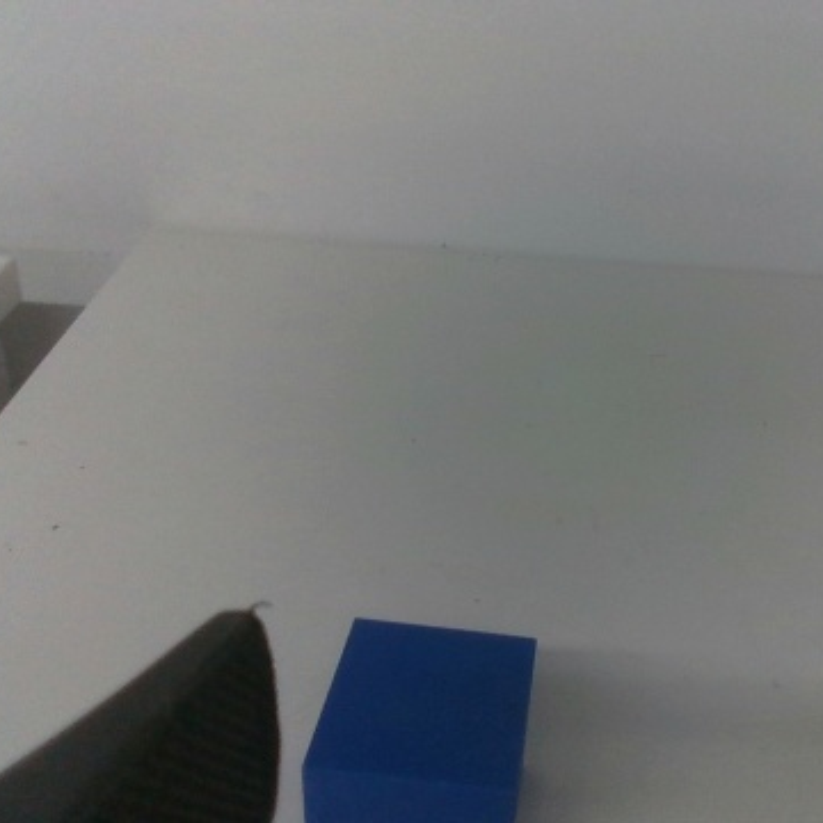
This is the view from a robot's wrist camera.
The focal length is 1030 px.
The move that takes the tool tip to the blue cube, in its own frame, is 3.7 cm to the left, 9.6 cm down and 11.2 cm forward.
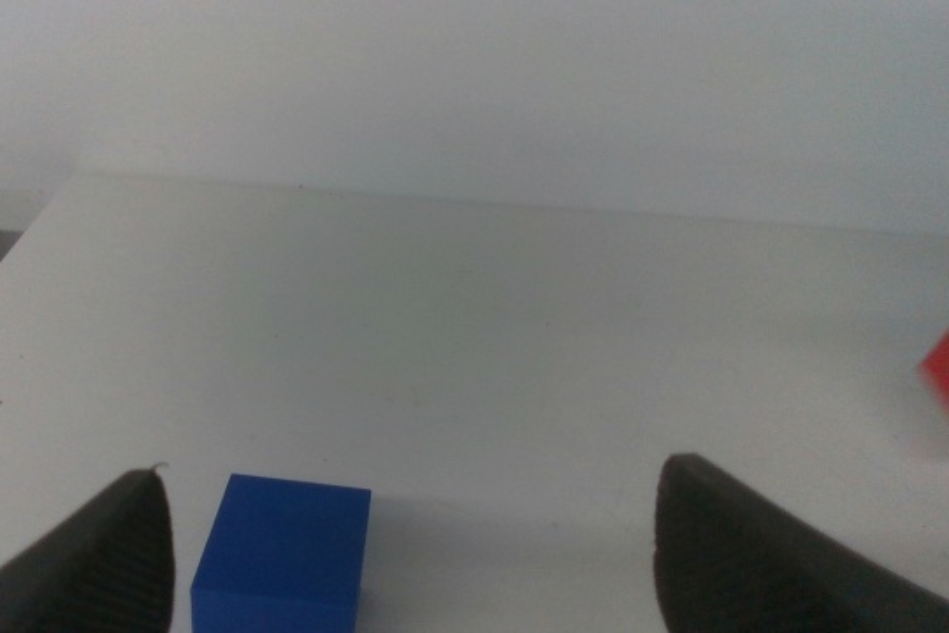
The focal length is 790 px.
The move that takes the tool tip to the blue cube, in its own frame, is 3.8 cm to the left, 9.4 cm down and 11.1 cm forward.
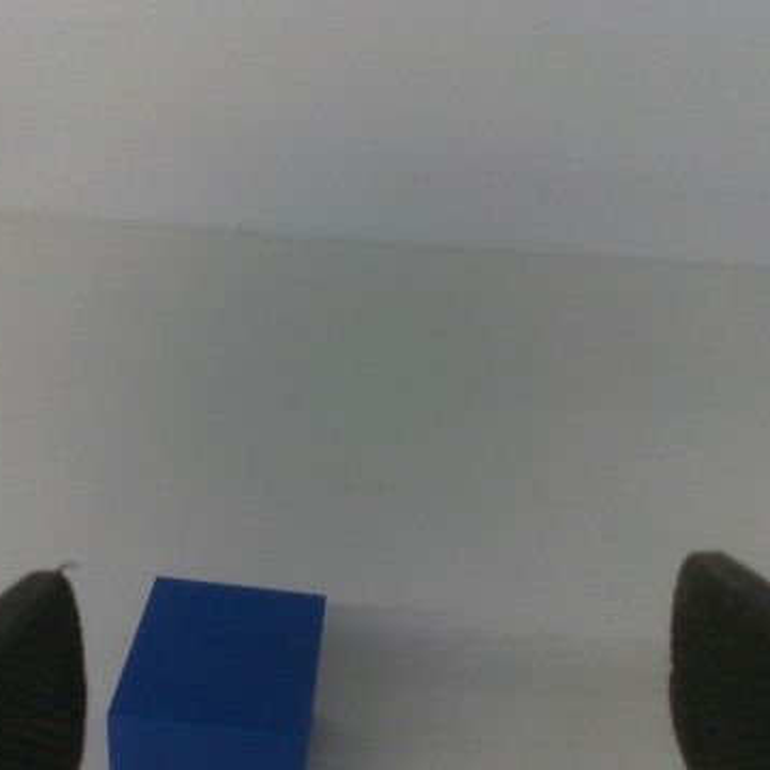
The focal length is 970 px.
The move that takes the tool tip to the cube, in its own frame, is 3.8 cm to the left, 9.5 cm down and 11.2 cm forward.
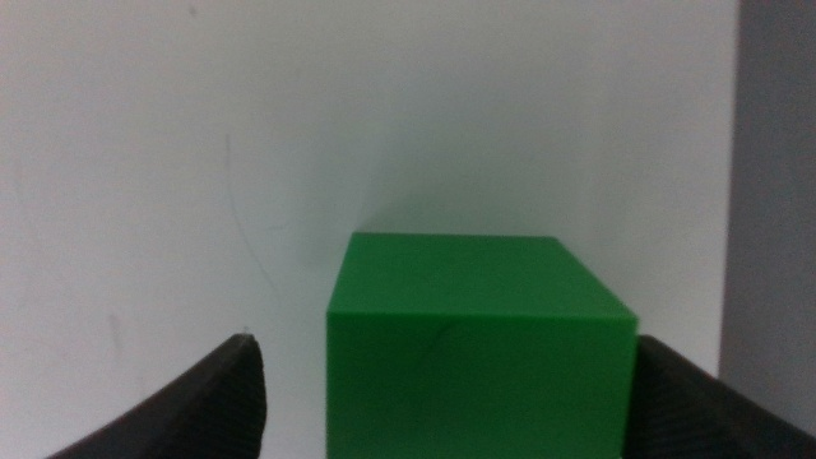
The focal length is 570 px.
The move that takes the tool tip to the small matte green cube, in its own frame, is 0.6 cm to the right, 2.1 cm up and 1.9 cm back.
